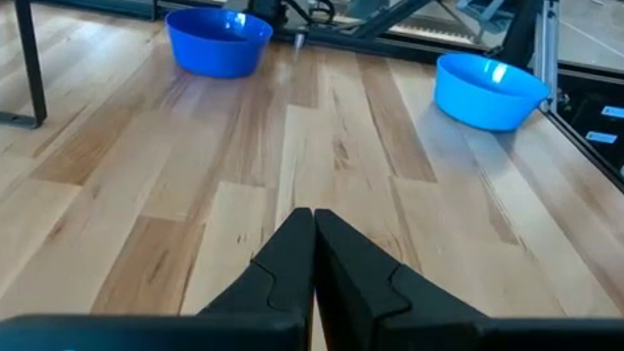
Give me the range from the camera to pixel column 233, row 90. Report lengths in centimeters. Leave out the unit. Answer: 43.8
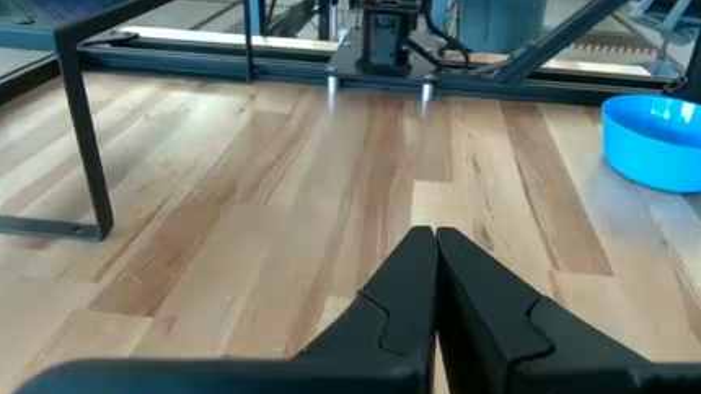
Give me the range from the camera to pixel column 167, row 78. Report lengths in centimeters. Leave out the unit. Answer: 61.5
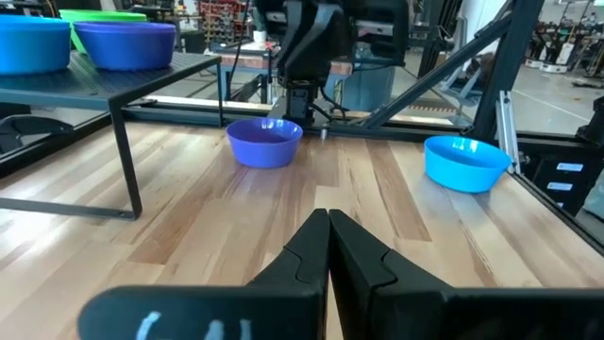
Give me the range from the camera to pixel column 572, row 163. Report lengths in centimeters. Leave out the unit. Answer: 57.4
